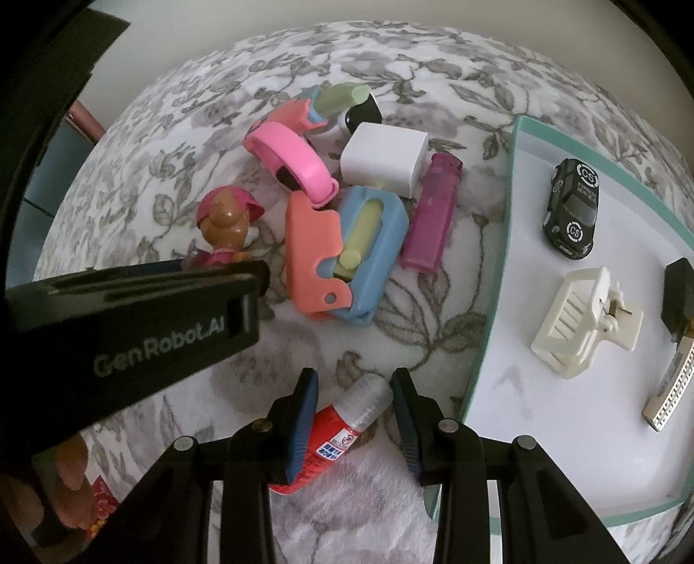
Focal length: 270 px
### Depth estimate for the spot at (198,510), please. Measure in m. Round it. Reply in plain English.
About 0.05m from the camera.

### At what distance from the camera does the spot at (197,436) appear in m? Round it. Reply in plain English.
The camera is 0.13m from the spot at (197,436).

### Give the depth of the spot at (300,388) relative to the camera. Measure in m. Round it. Reply in plain English.
About 0.10m.

### distance the spot at (198,510) and the spot at (285,524)
Measure in m. Round it. Reply in plain English.
I get 0.10m.

### How much farther than the spot at (528,493) is the spot at (289,273) from the camera in m? Round it. Reply in plain English.
Depth difference is 0.08m.

### The spot at (300,388) to the spot at (289,273), how far in m? Round it. Reply in plain English.
That's roughly 0.06m.

### Could you estimate how far the spot at (285,524) is from the camera in m? Round it. Reply in plain English.
Somewhere near 0.11m.

### the camera and the spot at (250,355) less than 0.33m apart? (yes/no)
yes

